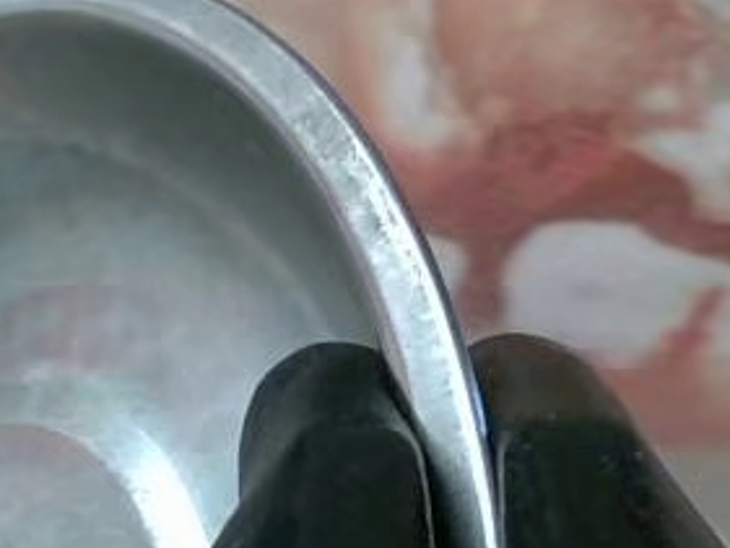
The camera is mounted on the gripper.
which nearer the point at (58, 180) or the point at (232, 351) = The point at (232, 351).
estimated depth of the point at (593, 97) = 6.9 inches.
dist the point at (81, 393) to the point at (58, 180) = 1.3 inches.
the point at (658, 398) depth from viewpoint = 5.5 inches.
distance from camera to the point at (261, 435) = 3.2 inches.
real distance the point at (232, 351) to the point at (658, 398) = 2.2 inches.
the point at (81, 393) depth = 5.8 inches.
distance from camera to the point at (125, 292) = 5.7 inches.
